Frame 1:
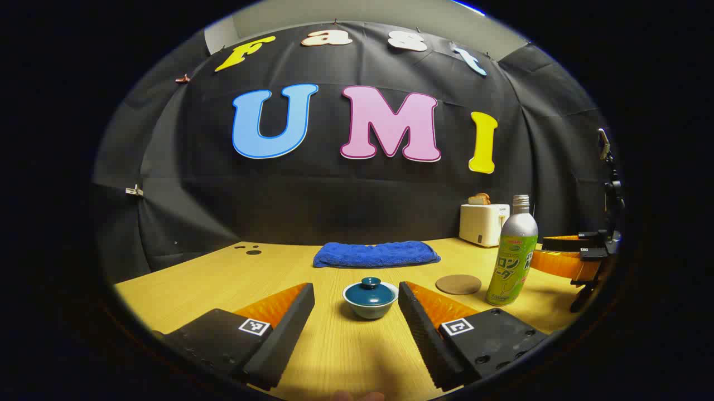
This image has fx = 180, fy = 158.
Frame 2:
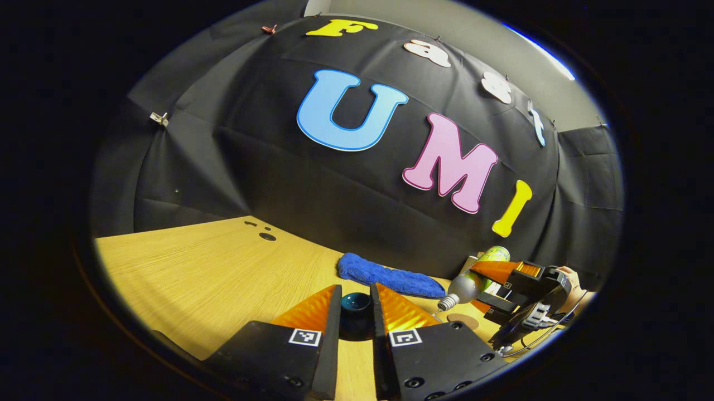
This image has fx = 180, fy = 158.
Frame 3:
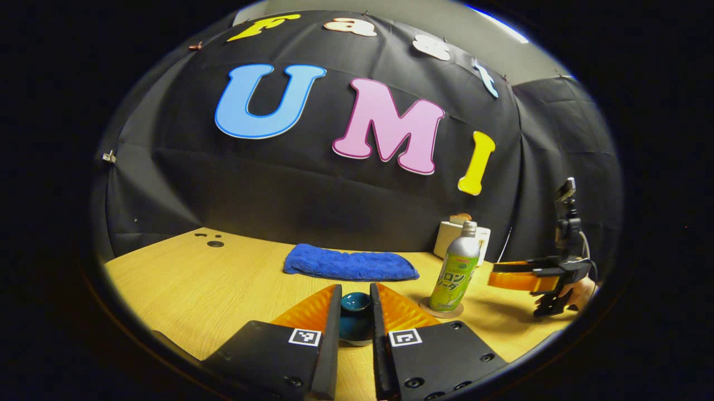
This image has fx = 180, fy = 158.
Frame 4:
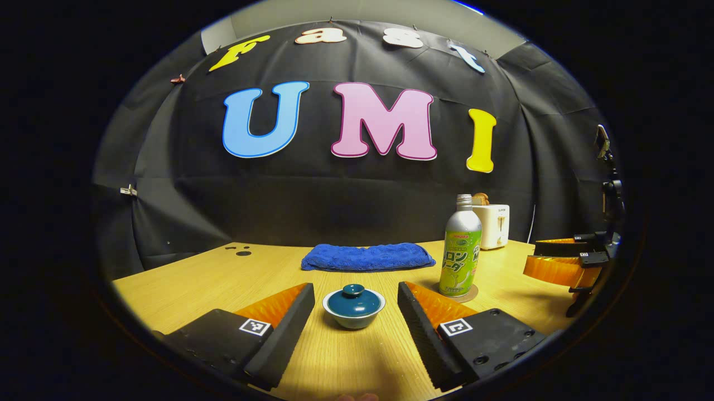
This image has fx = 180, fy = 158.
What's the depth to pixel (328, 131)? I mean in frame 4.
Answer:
0.523m
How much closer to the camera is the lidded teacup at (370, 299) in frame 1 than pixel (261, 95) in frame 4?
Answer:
0.270m
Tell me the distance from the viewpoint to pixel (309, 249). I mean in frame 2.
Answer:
0.537m
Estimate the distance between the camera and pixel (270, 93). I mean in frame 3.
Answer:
0.394m
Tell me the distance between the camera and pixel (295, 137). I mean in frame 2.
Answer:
0.502m
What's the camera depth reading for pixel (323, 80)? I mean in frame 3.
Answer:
0.433m
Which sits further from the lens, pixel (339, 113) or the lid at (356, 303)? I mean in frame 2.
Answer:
pixel (339, 113)
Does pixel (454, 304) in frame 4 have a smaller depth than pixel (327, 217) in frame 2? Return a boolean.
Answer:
true
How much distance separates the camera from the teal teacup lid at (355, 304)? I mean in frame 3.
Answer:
0.111m
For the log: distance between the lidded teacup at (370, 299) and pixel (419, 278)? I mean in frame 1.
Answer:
0.188m
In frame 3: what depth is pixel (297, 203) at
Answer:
0.514m
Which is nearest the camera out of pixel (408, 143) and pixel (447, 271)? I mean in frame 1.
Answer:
pixel (447, 271)
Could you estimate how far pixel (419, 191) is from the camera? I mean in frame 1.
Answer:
0.604m
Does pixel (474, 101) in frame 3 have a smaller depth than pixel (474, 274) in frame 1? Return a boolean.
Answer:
false
